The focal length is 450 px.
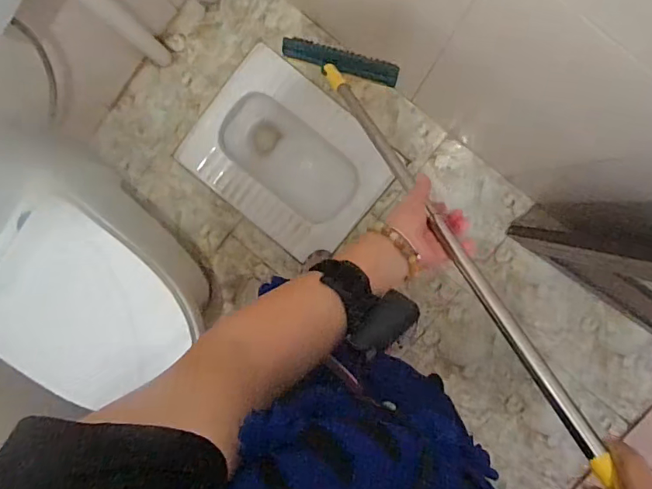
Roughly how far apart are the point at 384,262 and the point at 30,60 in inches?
33.24

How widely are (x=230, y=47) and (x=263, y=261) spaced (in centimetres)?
59.1

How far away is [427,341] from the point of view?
1298 millimetres

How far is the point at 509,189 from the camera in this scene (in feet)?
4.084

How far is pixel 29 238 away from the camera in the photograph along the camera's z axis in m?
0.855

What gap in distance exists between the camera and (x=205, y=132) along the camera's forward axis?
4.228ft

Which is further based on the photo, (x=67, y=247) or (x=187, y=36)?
(x=187, y=36)

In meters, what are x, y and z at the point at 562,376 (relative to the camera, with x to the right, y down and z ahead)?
(0.666, 0.371, 1.290)

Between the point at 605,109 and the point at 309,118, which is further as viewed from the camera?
the point at 309,118

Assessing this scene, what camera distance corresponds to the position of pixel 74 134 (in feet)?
3.855

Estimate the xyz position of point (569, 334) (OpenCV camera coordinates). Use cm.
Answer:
(67.9, 25.2, 127.8)

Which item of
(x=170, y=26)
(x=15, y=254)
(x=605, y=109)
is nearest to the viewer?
(x=15, y=254)

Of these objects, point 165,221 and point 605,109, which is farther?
point 165,221

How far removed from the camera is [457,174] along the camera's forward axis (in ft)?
4.184

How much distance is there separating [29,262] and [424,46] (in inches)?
40.21

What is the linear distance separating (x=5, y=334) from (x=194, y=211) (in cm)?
54.3

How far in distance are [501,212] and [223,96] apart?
0.838 meters

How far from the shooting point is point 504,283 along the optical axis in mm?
1288

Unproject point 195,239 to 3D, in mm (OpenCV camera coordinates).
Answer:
(-371, -14, 1281)

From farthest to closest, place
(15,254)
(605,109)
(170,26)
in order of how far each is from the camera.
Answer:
(170,26), (605,109), (15,254)

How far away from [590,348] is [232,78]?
124.6cm

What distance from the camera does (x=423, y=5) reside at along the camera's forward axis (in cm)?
109.7

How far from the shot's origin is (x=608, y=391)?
4.197 ft
